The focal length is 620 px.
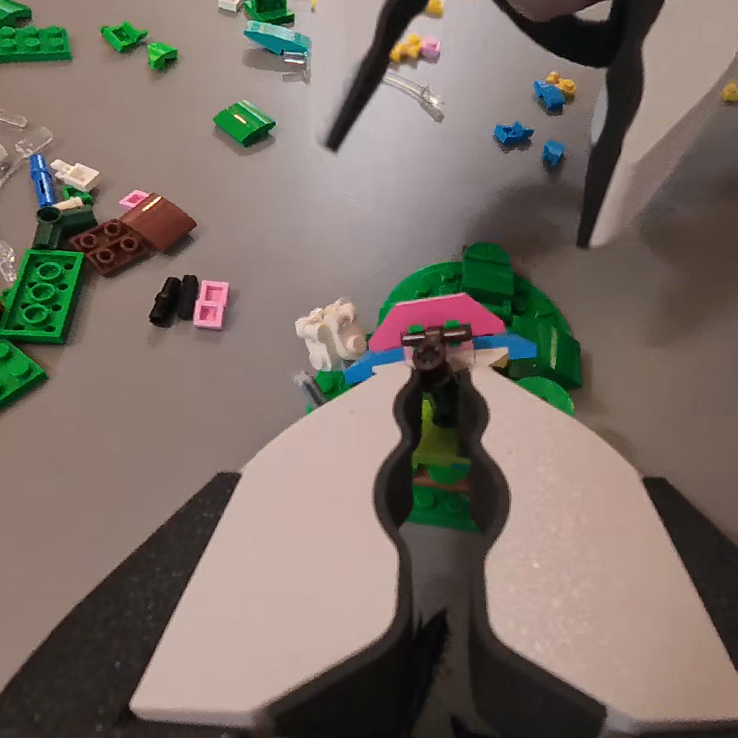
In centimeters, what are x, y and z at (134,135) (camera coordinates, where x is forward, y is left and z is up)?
(24.4, 8.2, 8.2)

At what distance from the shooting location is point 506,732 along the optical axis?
2.77 inches

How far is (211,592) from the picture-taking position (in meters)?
0.077

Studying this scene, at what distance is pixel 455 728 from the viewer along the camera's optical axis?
136 mm

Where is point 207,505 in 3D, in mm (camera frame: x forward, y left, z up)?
(91, 22, -20)

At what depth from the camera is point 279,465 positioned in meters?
0.098

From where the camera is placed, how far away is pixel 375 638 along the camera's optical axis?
0.069m

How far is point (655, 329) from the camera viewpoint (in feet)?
0.696

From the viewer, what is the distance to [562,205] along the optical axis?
246 millimetres

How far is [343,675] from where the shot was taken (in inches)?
2.56

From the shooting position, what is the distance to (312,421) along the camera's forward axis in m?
0.108
